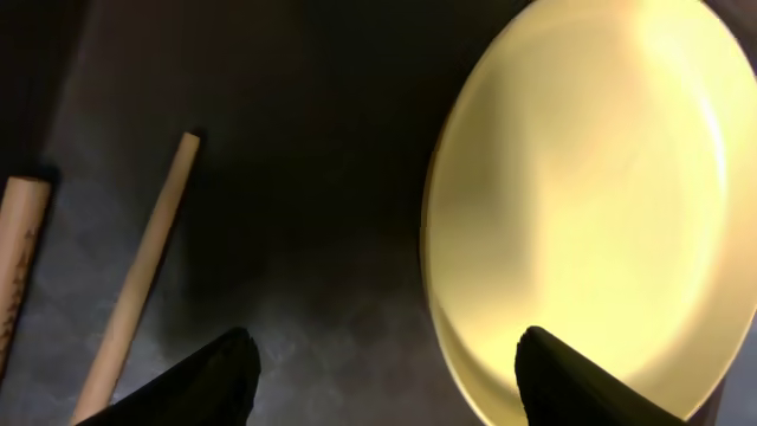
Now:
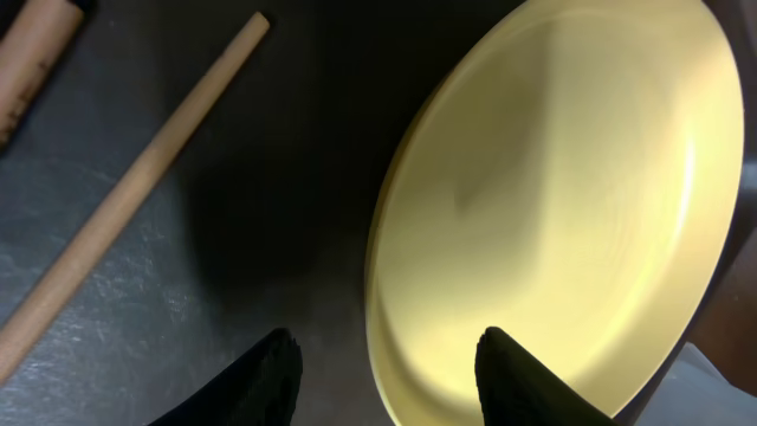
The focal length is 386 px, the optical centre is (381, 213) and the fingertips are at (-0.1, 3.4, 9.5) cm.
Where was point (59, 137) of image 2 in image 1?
[59, 285]
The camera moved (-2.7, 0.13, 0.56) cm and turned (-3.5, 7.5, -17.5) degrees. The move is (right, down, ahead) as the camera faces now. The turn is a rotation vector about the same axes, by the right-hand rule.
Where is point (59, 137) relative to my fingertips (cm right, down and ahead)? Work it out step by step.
In image 1: (59, 285)
Lens distortion: small
Without the rotation = (59, 285) rotated by (3.5, -7.5, 17.5) degrees = (-41, 148)
Parallax in x = -41 - 59 = -100 px
Pixels from centre = -41 - 381 = -422 px
Depth = (focal length · move right - pixels from centre · move ahead) / parallax = (386 · (-2.7) - (-422) · 0.56) / (-100) = (-1042.2 - (-236.32)) / (-100) = -805.88 / (-100) = 8.1 cm
Right of the camera = (x - centre x) · depth / focal length = (59 - 381) · 8.1 / 386 = -6.8 cm
Down from the camera = (y - centre y) · depth / focal length = (137 - 213) · 8.1 / 386 = -1.6 cm
Offset = (right, down, depth) - fingertips = (-6.8, -1.6, 8.1) - (-0.1, 3.4, 9.5) = (-6.7, -5.0, -1.4) cm
Between the fingers? no
